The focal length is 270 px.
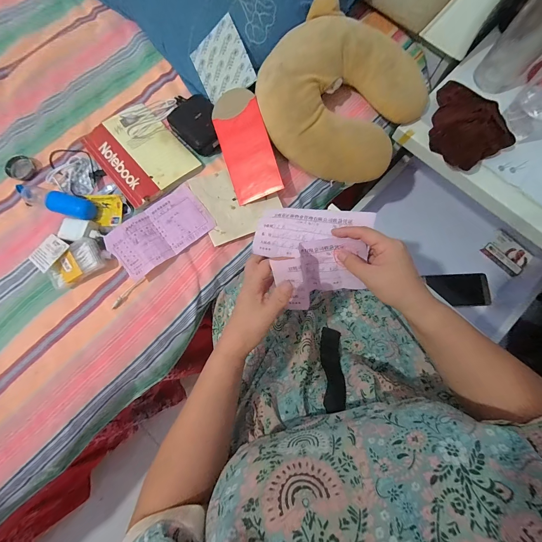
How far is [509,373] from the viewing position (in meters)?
0.294

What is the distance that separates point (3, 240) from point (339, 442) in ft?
2.055

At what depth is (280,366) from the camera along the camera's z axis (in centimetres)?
42.2

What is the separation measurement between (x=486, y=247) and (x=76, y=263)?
0.832 metres

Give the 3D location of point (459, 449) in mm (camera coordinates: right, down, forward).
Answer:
(163, 154, 228)

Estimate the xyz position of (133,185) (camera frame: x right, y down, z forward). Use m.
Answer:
(-0.238, -0.148, 0.459)

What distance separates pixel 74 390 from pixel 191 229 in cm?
31.0

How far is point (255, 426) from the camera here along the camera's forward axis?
0.360 metres

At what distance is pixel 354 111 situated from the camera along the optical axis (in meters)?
0.508

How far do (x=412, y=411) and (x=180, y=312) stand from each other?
1.160 ft

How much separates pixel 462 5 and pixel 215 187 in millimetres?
523

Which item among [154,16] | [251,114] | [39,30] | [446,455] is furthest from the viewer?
[39,30]

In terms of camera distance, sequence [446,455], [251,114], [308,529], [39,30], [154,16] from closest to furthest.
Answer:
[308,529]
[446,455]
[251,114]
[154,16]
[39,30]

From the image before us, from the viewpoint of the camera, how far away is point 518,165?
46.2cm

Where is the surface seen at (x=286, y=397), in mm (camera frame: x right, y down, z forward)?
(22, 179, 374)

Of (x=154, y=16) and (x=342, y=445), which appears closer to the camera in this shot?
(x=342, y=445)

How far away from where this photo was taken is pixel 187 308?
0.450 metres

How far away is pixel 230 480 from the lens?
9.81 inches

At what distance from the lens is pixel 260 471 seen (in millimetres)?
239

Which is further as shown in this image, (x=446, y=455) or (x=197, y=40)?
(x=197, y=40)

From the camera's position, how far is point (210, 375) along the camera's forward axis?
0.313 m

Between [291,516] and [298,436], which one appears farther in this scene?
[298,436]

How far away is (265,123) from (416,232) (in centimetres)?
43.8
